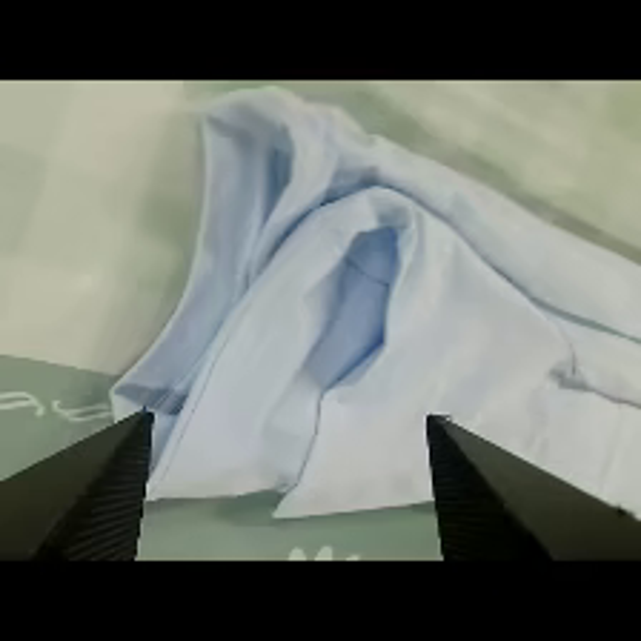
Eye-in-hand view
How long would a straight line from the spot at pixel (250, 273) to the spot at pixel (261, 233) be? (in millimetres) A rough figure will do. 19 mm
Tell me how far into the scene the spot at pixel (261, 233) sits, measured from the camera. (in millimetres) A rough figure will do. 313 mm
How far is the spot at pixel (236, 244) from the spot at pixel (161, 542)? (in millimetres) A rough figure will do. 149 mm
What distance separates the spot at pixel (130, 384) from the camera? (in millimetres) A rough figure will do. 303 mm
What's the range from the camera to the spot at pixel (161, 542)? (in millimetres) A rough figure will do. 334 mm
